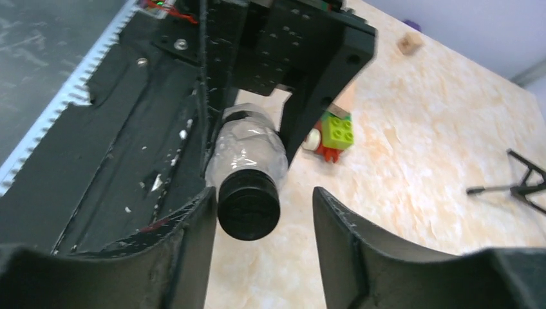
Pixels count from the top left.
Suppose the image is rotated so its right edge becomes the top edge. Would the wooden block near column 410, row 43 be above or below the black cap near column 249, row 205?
above

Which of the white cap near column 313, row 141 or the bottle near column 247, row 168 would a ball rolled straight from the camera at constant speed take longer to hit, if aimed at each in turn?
the white cap

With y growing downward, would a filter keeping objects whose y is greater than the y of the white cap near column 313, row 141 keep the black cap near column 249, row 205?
yes

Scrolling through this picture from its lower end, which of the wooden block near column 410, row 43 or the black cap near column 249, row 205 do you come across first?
the black cap

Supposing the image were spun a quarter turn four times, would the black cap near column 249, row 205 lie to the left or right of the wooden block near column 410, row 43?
left

